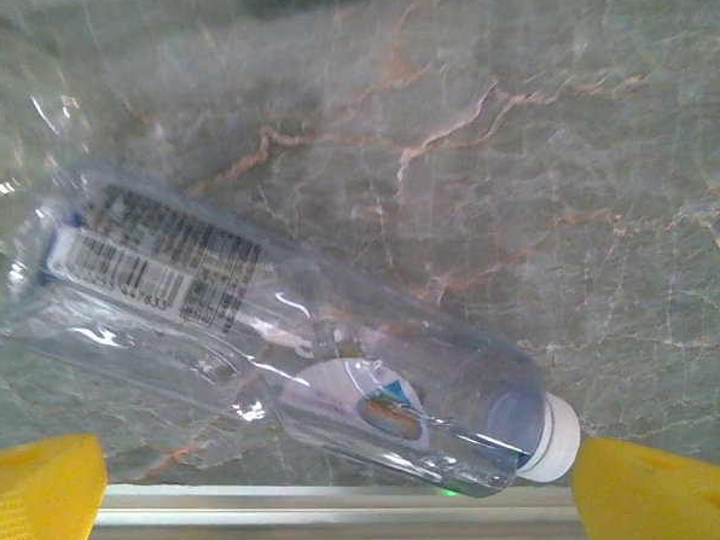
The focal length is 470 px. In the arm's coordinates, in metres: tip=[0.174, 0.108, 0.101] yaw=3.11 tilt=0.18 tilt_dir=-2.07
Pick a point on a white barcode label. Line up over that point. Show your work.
White barcode label: pixel (128, 277)
Going straight down, the gripper lands at: (320, 308)
Error right in the picture ≈ -0.047 m
Error up in the picture ≈ 0.029 m
Picture right, in the arm's axes = (cos(yaw), sin(yaw)) = (cos(3.11), sin(3.11)) = (-1.000, 0.032)
Picture up, in the arm's axes = (-sin(yaw), cos(yaw)) = (-0.032, -1.000)
Move = error right * picture right + error up * picture up = -0.047 * (-1.000, 0.032) + 0.029 * (-0.032, -1.000) = (0.046, -0.031) m
Goal = tip + move = (0.174, 0.108) + (0.046, -0.031) = (0.220, 0.077) m
Distance to move = sqrt(0.046^2 + (-0.031)^2) = 0.055 m
Already lined up (within 0.02 m)? 0.055 >= 0.02, so no
